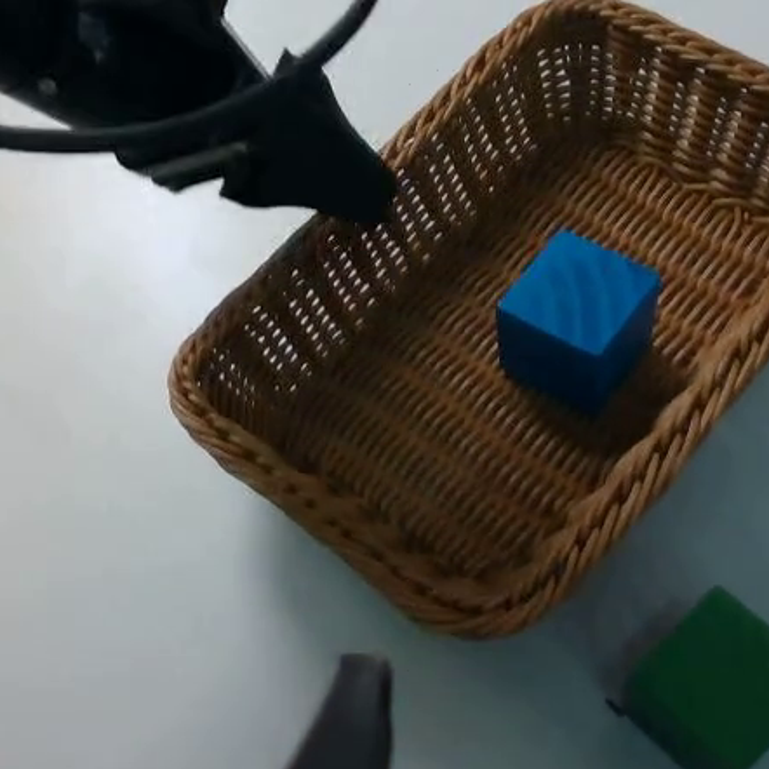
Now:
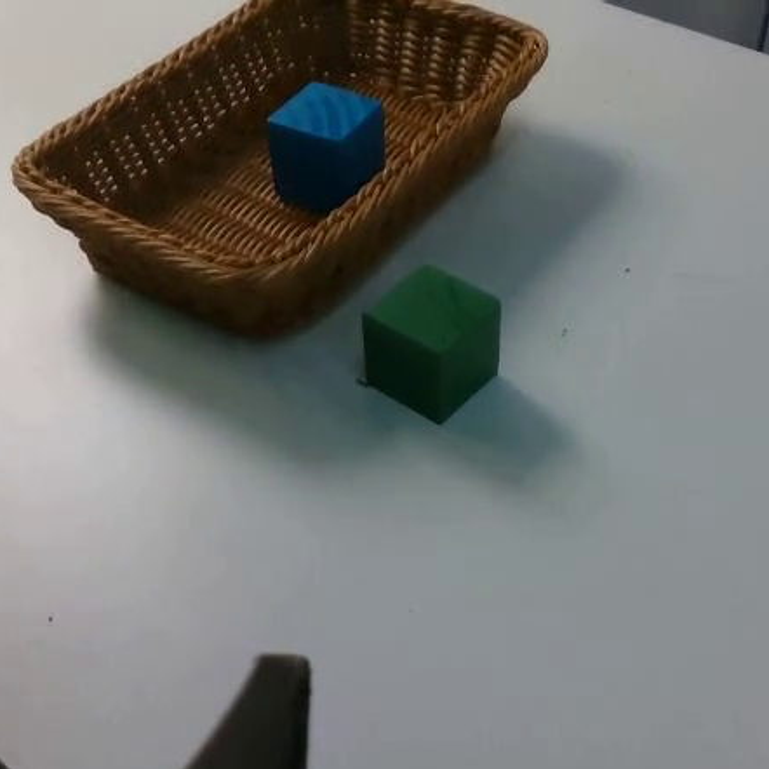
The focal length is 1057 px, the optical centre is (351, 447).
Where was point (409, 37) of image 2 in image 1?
[695, 103]
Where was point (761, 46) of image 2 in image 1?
out of view
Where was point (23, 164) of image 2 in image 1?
[182, 381]
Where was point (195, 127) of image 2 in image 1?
[396, 253]
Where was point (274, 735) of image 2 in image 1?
on the gripper
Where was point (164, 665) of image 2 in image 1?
out of view
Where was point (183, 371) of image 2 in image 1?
[379, 655]
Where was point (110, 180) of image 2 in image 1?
[290, 352]
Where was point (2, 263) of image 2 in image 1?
[160, 445]
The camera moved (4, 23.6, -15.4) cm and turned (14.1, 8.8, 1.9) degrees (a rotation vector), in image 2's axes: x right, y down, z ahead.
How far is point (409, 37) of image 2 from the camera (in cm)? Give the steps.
In image 1: (695, 103)
Lens distortion: small
Corrected for the turn = (695, 103) rotated by (-14.1, -8.8, -1.9) degrees = (504, 374)
Parallax in y = 374 - 37 = 337 px
Pixels from centre = 374 - 447 = -73 px
Depth = (focal length * move down - pixels from centre * move ahead) / parallax = (1057 * 23.6 - (-73) * (-15.4)) / 337 = (24945.2 - 1124.2) / 337 = 23821 / 337 = 70.7 cm
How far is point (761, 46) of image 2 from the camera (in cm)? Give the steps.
In image 1: out of view, so can't triangulate
Depth ≈ 81.2 cm
